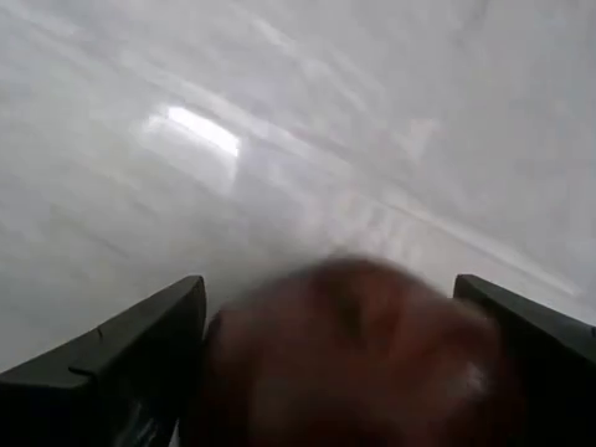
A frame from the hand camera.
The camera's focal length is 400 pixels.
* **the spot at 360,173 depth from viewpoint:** 11.9 centimetres
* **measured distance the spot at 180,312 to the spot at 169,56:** 7.5 centimetres
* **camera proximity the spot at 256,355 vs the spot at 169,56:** The spot at 256,355
